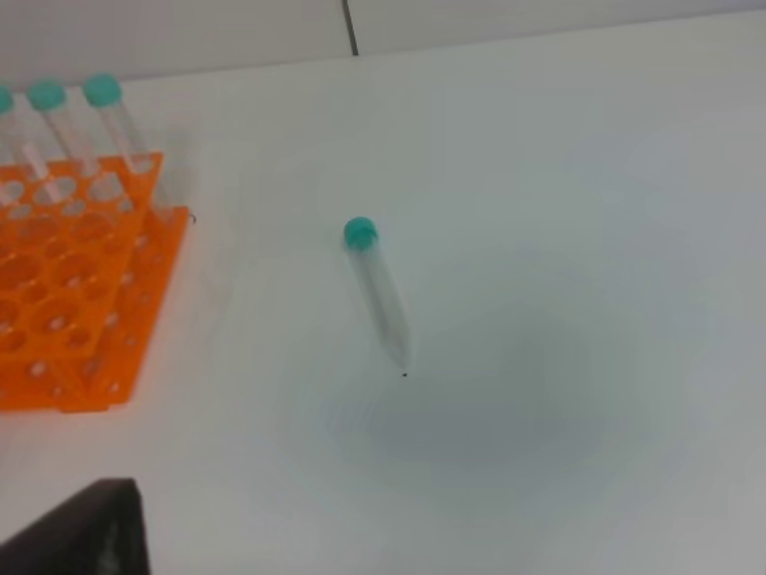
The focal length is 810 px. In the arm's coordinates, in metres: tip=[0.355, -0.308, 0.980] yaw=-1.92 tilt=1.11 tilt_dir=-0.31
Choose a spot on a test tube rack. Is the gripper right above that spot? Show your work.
Test tube rack: pixel (69, 298)
Spot straight below the gripper: below the image
Gap right in the image: about -0.226 m
Gap up in the image: about 0.266 m
Image right, in the arm's axes = (cos(yaw), sin(yaw)) = (cos(-1.92), sin(-1.92)) = (-0.342, -0.940)
Image up, in the arm's axes = (-sin(yaw), cos(yaw)) = (0.940, -0.342)
Move = gap right * image right + gap up * image up = -0.226 * (-0.342, -0.940) + 0.266 * (0.940, -0.342) = (0.327, 0.121) m
Target = tip + move = (0.355, -0.308) + (0.327, 0.121) = (0.682, -0.187) m
Length of the move = sqrt(0.327^2 + 0.121^2) = 0.349 m
Lined up (within 0.02 m)? 0.349 >= 0.02, so no
